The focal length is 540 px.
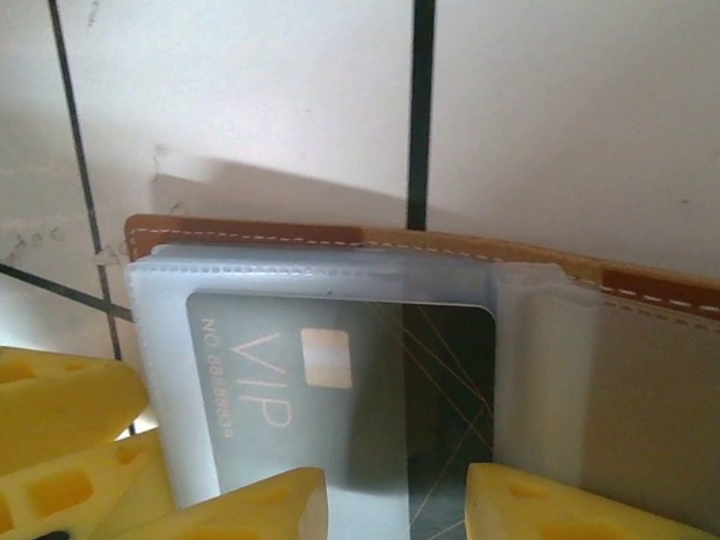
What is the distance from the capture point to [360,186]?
0.316 feet

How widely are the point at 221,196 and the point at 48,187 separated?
72mm

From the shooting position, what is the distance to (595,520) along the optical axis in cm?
6.6

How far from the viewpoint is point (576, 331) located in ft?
0.246

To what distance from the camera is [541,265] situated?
78mm

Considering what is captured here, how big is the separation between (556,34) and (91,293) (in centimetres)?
14.4

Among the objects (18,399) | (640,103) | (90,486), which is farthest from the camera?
(18,399)

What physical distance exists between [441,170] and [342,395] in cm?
4.1

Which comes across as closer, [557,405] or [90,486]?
[557,405]

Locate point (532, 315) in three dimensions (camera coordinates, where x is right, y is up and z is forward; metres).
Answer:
(0.025, -0.007, 0.076)

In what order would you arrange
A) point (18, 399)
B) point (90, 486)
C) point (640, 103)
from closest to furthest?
point (640, 103)
point (90, 486)
point (18, 399)

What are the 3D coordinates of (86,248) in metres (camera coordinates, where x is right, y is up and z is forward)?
(-0.078, 0.006, 0.156)

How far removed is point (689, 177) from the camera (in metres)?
0.067

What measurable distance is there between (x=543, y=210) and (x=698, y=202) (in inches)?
0.80

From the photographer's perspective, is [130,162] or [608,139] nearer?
[608,139]

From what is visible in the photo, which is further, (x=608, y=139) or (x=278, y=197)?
(x=278, y=197)

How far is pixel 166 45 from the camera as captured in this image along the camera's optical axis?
0.376 ft

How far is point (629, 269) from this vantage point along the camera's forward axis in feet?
0.241

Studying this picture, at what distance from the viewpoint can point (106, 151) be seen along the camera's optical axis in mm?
137

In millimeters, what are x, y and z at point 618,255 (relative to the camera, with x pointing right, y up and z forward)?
(37, 2, 74)

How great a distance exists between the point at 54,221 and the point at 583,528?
0.159 meters

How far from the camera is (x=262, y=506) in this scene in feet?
0.244

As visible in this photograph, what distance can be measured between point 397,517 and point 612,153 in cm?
7.1
